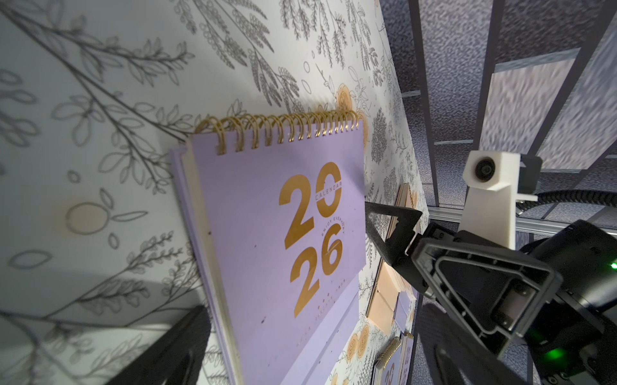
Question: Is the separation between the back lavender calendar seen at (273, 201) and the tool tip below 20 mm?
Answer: no

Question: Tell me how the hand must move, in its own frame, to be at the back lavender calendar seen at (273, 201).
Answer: 20 mm to the left, then 34 mm up, then 35 mm forward

